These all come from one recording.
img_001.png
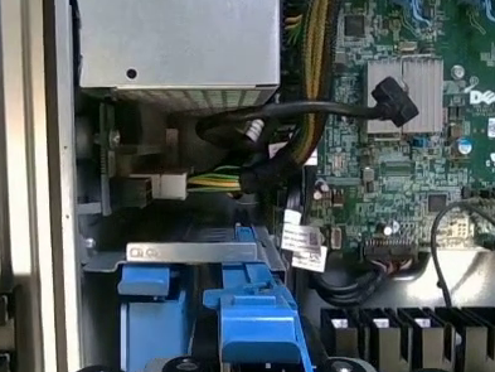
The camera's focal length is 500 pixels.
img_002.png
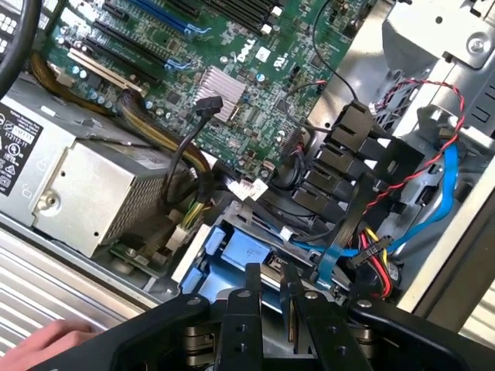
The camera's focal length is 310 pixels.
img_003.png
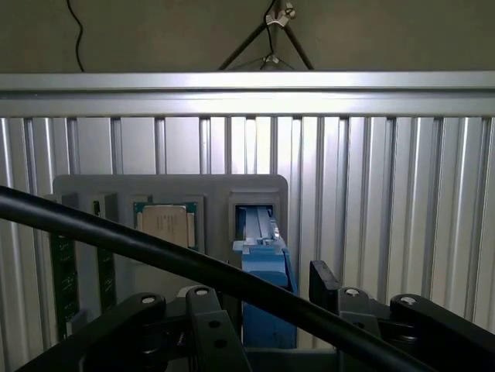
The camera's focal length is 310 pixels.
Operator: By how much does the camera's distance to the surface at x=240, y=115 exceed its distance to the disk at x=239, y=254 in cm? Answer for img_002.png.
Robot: 13.0 cm
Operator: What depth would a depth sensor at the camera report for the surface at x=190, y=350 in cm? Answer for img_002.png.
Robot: 9.8 cm
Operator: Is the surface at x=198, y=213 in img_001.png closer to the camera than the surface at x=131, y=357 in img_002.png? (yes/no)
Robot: No
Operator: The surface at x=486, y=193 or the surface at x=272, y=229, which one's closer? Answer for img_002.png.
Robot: The surface at x=486, y=193
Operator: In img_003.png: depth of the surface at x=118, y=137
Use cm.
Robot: 26.9 cm
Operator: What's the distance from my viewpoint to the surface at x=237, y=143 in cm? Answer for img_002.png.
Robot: 33.4 cm
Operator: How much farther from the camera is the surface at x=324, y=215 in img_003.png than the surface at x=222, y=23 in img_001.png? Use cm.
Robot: 11.8 cm
